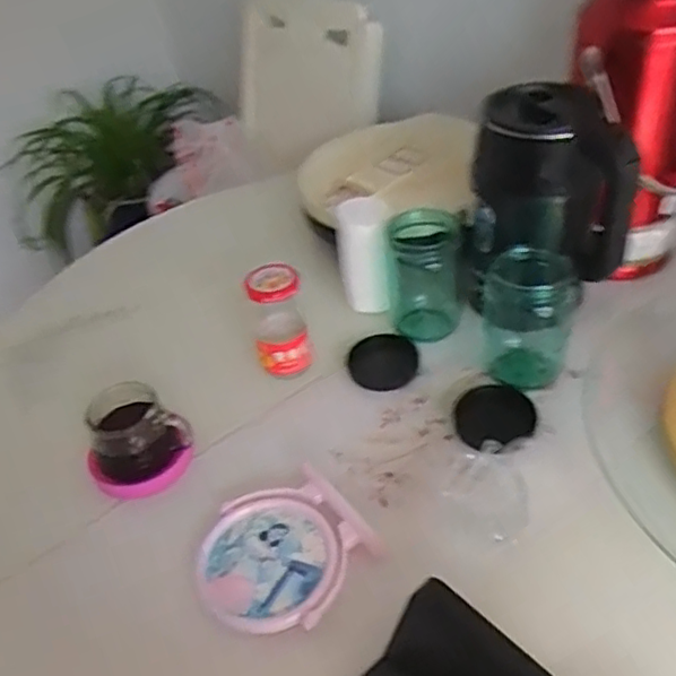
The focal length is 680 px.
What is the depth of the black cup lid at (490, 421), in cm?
68.2
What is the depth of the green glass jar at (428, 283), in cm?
76.1
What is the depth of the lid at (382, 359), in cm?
75.6
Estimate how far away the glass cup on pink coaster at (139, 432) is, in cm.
67.3
